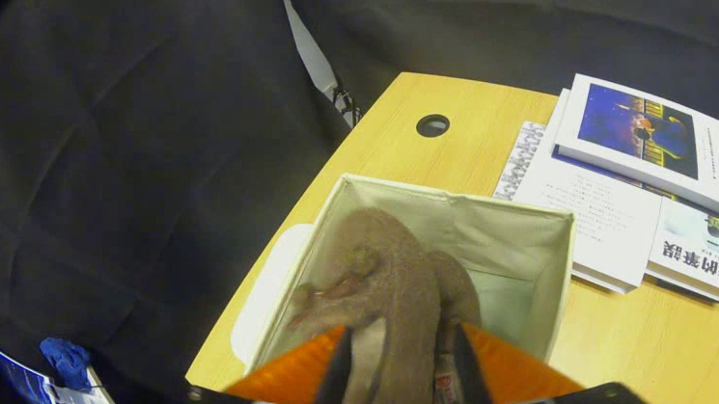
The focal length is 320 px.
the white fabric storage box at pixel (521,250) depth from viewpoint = 0.248m
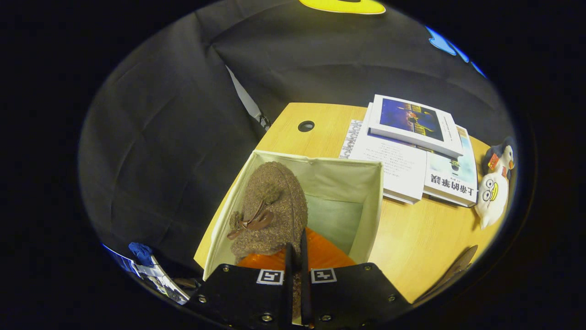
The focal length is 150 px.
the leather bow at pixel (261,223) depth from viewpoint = 0.115m
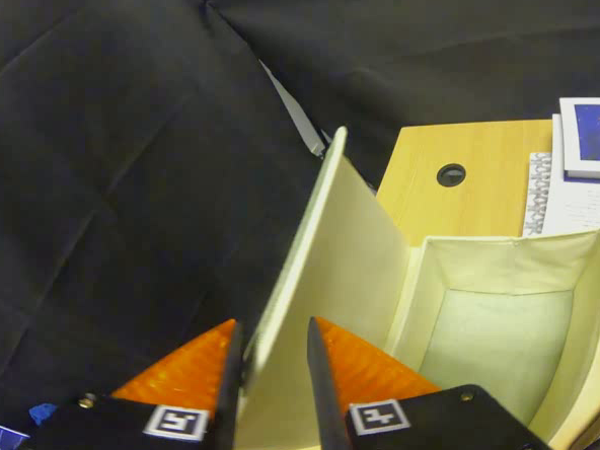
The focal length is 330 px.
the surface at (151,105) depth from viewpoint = 0.577m
